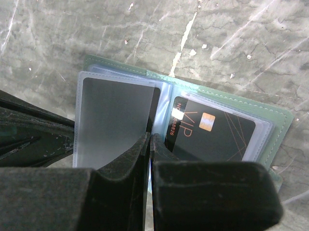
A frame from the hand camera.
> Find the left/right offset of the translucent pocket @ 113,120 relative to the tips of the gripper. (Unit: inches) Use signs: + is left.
1
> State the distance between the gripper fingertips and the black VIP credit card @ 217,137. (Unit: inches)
2
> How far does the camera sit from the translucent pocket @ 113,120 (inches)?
5
